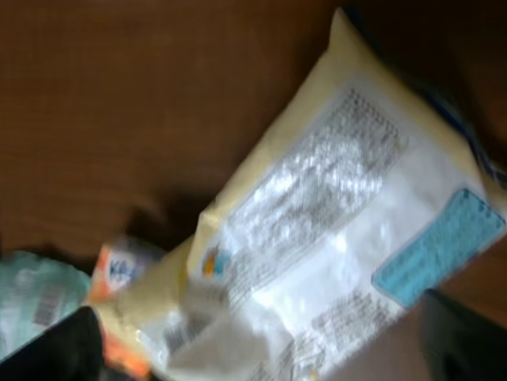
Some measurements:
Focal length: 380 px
Q1. Tell me if the tool tip is pointed at the snack bag near (367, 198) with no more than 1 inch of miss. Return a boolean.
A1. False

Q2. Along the approach direction, how far must the gripper still advance to reach the snack bag near (367, 198)?
A2. 3.0 inches.

